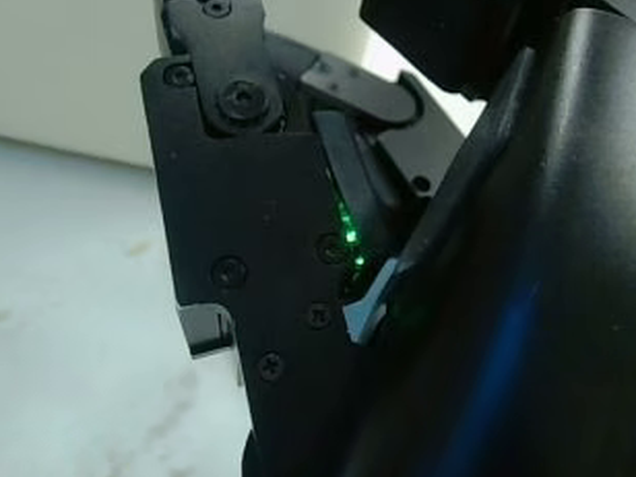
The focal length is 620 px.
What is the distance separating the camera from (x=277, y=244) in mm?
75

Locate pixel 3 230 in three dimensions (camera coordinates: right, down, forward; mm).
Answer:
(-113, -4, 236)

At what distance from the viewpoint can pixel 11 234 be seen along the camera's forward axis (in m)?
0.24

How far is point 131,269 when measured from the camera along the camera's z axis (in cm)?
23.4

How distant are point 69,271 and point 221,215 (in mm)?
169

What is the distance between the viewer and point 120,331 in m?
0.21

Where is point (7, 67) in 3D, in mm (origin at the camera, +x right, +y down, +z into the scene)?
(-121, -67, 245)

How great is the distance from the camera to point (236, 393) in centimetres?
20.3

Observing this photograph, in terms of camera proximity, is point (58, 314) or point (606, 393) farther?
point (58, 314)

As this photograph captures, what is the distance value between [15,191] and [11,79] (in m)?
0.04

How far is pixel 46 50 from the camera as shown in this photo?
23.9 centimetres

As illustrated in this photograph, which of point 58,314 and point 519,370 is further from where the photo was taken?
point 58,314

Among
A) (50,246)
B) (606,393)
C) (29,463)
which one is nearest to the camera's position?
(606,393)

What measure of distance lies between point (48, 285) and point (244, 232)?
6.59 inches

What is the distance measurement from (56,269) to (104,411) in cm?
6.1

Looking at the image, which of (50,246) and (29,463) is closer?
(29,463)

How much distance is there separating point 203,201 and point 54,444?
133mm

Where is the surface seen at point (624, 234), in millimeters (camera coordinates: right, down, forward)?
(28, 0, 54)

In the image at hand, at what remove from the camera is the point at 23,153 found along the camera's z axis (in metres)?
0.27

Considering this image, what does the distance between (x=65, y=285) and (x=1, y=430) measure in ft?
0.18

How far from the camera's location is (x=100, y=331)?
21.1 cm

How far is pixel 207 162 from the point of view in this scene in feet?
0.26

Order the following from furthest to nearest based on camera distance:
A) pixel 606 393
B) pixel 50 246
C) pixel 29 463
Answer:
pixel 50 246, pixel 29 463, pixel 606 393
